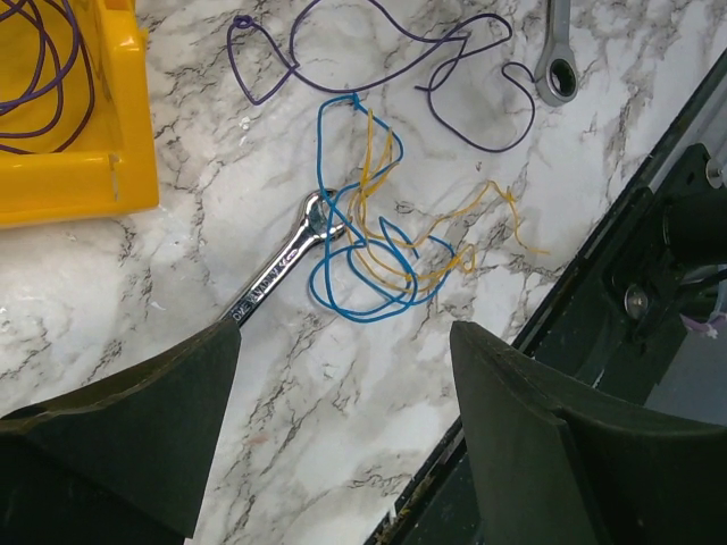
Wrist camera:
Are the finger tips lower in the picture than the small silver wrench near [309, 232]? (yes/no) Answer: Yes.
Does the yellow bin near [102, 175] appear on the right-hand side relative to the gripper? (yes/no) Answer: No.
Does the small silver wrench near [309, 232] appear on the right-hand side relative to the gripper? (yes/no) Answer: No.
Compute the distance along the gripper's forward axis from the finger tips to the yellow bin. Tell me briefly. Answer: About 0.054 m, forward only.
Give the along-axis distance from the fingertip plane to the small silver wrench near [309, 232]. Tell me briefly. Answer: About 0.092 m along the axis.
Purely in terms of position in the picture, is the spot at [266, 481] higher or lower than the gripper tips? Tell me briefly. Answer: In the picture, the spot at [266, 481] appears lower than the gripper tips.
